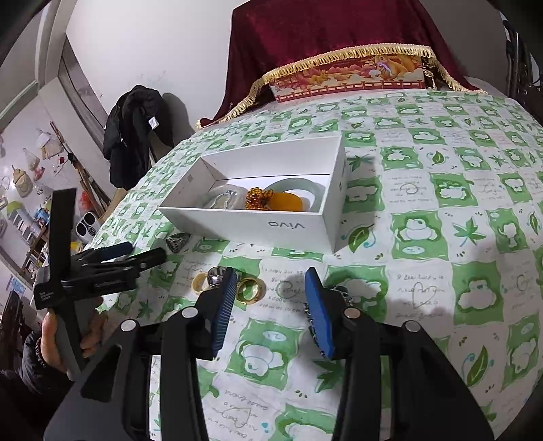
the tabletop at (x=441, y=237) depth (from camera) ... 11.2 centimetres
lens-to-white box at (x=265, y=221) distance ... 14.6 centimetres
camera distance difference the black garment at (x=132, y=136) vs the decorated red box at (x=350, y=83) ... 43.3 centimetres
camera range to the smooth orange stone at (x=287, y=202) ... 18.4 centimetres
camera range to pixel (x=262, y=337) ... 12.3 centimetres
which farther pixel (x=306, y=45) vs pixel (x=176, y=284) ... Pixel (x=306, y=45)
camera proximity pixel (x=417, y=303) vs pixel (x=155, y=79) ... Pixel (x=417, y=303)
